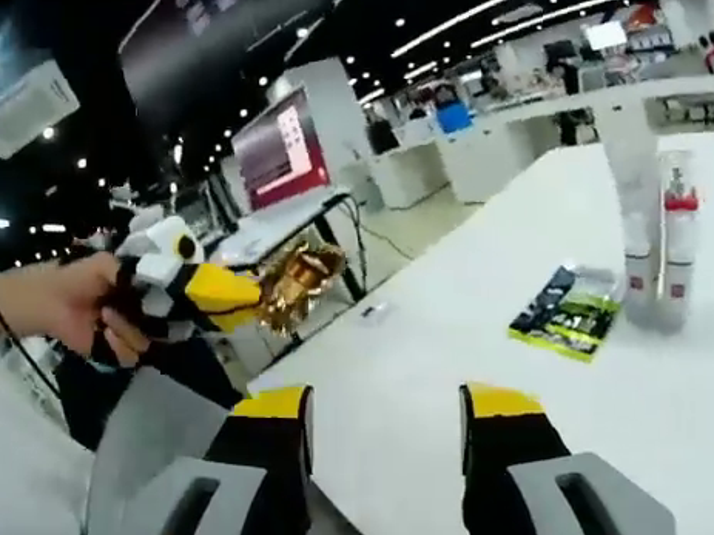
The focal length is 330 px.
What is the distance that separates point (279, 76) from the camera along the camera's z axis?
4.29 metres

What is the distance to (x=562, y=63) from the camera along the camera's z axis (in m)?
2.56

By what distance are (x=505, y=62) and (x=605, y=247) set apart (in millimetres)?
5956

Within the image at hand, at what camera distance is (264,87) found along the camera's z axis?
4.54 metres

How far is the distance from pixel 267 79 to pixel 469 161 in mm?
3583

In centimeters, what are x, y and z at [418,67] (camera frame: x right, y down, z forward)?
(103.0, -352.3, 489.4)

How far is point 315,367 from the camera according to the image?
0.47 meters

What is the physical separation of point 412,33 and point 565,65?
2982 millimetres

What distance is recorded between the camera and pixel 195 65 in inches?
22.57

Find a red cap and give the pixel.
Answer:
(677,201)

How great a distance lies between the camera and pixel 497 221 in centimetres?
65.3

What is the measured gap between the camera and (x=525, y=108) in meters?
2.64

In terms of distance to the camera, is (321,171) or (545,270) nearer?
(545,270)

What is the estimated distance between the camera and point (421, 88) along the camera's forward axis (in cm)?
493.8

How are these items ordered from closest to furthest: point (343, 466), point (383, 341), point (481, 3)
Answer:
1. point (343, 466)
2. point (383, 341)
3. point (481, 3)

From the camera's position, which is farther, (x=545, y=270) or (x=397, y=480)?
(x=545, y=270)

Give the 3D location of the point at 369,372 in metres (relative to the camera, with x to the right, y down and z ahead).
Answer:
(0.014, 0.136, 0.409)

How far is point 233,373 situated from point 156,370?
1980 mm
